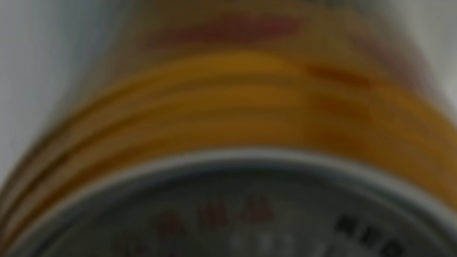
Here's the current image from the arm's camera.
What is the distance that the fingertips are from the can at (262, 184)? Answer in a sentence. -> I estimate 3.3 cm.
